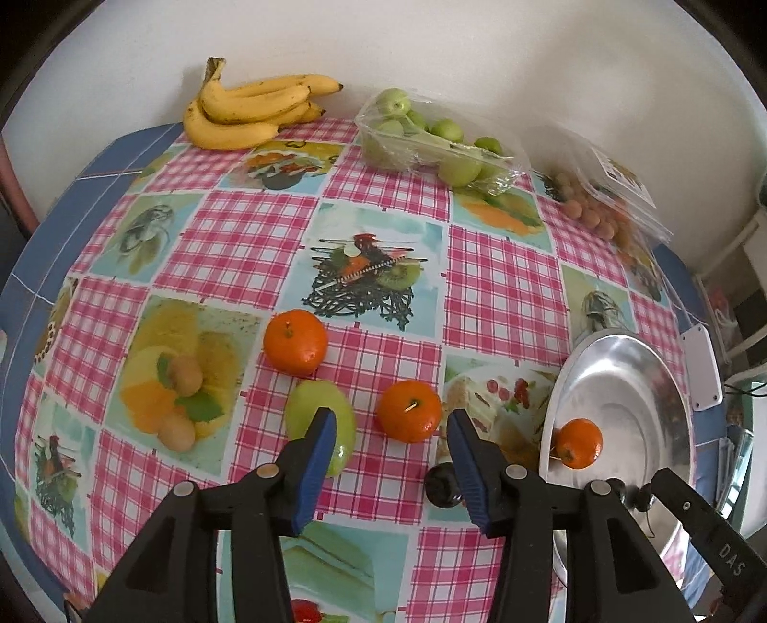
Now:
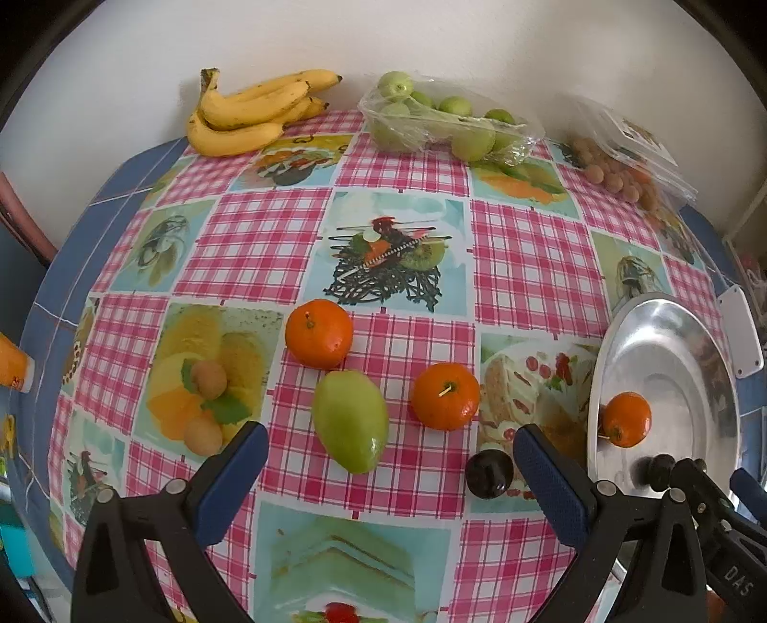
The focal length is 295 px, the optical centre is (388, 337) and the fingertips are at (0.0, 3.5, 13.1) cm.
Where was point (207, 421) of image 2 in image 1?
[180, 417]
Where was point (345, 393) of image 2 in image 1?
[317, 401]
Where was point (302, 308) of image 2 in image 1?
[282, 317]
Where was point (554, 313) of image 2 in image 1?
[518, 341]
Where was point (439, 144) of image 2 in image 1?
[426, 167]
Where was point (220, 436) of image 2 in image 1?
[193, 432]
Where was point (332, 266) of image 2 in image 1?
[312, 276]
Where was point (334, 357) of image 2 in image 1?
[309, 366]
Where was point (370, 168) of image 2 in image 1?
[358, 183]
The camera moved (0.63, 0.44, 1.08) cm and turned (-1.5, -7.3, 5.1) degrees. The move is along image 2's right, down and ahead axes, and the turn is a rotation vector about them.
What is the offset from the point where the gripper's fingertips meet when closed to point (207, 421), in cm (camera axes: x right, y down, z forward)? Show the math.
Match in image 1: (180, 417)
Lens distortion: too large to triangulate
Estimated depth ~ 14.8 cm
Right of the camera ~ -10.9 cm
Down from the camera ~ 5.1 cm
From the fingertips = (right, down, depth) - fingertips = (-10.9, 5.1, 14.8) - (0.0, 3.5, 13.1) = (-10.9, 1.6, 1.7) cm
Between the fingers? no
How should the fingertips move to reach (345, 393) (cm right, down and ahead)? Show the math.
Match in image 1: (317, 401)
Lens distortion: small
Without the rotation = (317, 401) rotated by (1.5, 7.3, -5.1) degrees = (361, 396)
Parallax in x = 361 - 345 = 16 px
Pixels from centre = 361 - 388 = -27 px
Depth = (focal length * move right - pixels from centre * move ahead) / parallax = (295 * 0.63 - (-27) * 1.08) / 16 = (185.85 - (-29.16)) / 16 = 215.01 / 16 = 13.4 cm
Right of the camera = (x - centre x) * depth / focal length = (345 - 388) * 13.4 / 295 = -2.0 cm
Down from the camera = (y - centre y) * depth / focal length = (393 - 337) * 13.4 / 295 = 2.5 cm
From the fingertips = (right, down, depth) - fingertips = (-2.0, 2.5, 13.4) - (0.0, 3.5, 13.1) = (-2.0, -1.0, 0.3) cm
Between the fingers? maybe
